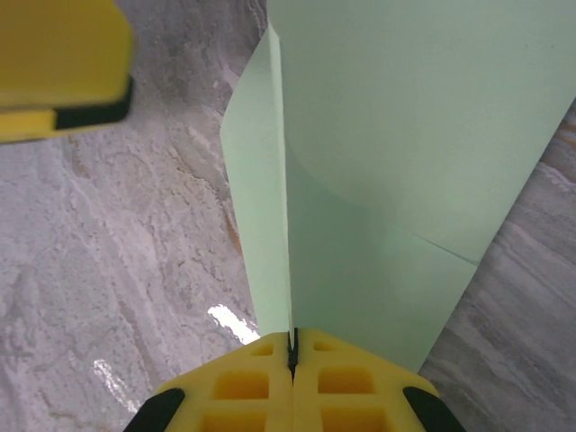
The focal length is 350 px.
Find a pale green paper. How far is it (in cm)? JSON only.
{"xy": [379, 135], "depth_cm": 10.1}
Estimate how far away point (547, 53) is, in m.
0.085
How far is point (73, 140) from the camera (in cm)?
16.3
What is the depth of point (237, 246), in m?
0.120
